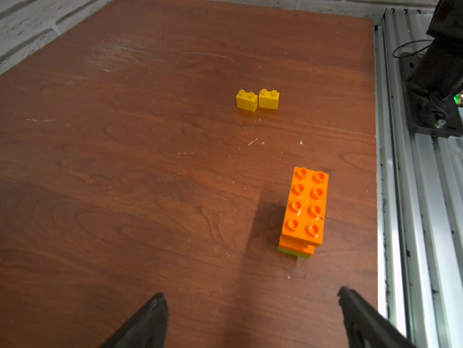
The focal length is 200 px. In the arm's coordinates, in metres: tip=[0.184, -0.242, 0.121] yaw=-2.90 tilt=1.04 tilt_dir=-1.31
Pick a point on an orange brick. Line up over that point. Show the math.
Orange brick: at (303, 225)
Spot straight below the gripper: (261, 309)
Error right in the image ≈ 0.038 m
Error up in the image ≈ 0.054 m
Image right, in the arm's axes = (cos(yaw), sin(yaw)) = (cos(-2.90), sin(-2.90)) = (-0.971, -0.239)
Image up, in the arm's axes = (-sin(yaw), cos(yaw)) = (0.239, -0.971)
Move = error right × image right + error up × image up = 0.038 × (-0.971, -0.239) + 0.054 × (0.239, -0.971) = (-0.024, -0.062) m
Target = tip + move = (0.184, -0.242) + (-0.024, -0.062) = (0.160, -0.304) m
Distance to move = √((-0.024)² + (-0.062)²) = 0.066 m
Lined up before moving (within 0.02 m)? 0.066 ≥ 0.02, so no
